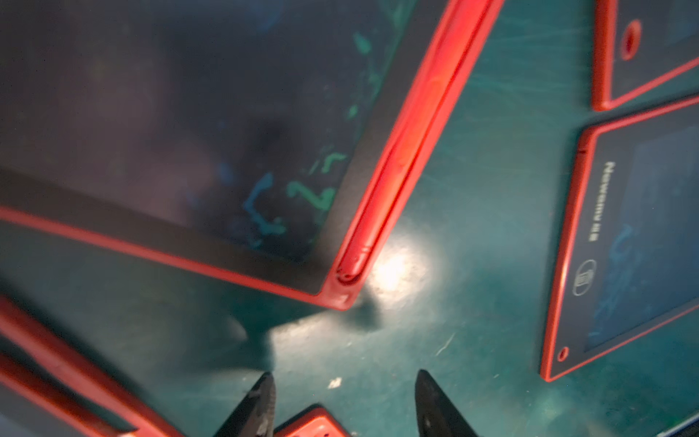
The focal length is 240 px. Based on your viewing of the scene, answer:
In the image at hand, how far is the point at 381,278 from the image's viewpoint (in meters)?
0.101

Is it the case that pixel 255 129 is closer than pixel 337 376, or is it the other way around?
pixel 255 129

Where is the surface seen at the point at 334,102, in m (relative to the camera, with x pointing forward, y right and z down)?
(0.074, -0.003, -0.038)

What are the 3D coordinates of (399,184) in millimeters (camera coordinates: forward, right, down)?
(88, 20, -17)

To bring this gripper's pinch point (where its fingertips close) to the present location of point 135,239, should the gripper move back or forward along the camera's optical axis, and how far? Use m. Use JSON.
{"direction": "back", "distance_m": 0.023}

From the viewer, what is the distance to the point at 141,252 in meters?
0.074

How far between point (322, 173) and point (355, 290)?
4.5 centimetres

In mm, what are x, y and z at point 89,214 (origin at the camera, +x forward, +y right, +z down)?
(67, -71, -6)

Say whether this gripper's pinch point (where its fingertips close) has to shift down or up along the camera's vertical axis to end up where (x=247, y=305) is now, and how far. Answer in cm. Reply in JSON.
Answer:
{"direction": "up", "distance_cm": 2.7}

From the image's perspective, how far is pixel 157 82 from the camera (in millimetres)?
62

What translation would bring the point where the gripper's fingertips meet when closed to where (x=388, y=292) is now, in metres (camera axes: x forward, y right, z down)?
(0.009, 0.018, -0.028)

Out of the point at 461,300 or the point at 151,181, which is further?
the point at 461,300

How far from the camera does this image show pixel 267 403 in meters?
0.077

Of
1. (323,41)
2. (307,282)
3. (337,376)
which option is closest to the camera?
(323,41)

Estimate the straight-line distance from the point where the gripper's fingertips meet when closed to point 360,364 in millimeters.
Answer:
22

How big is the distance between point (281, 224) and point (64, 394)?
0.090 metres

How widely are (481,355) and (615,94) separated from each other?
12.5 cm

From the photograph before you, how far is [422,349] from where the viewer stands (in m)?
0.122

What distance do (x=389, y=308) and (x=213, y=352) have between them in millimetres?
72

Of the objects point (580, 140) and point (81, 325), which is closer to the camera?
point (81, 325)

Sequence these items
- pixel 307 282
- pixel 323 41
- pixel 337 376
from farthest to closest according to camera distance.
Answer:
pixel 337 376 > pixel 307 282 > pixel 323 41

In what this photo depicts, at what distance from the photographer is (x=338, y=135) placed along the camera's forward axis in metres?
0.077

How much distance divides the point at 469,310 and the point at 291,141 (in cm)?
10.9

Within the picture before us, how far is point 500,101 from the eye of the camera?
8.7cm

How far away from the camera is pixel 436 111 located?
81 mm

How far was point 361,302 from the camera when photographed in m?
0.102
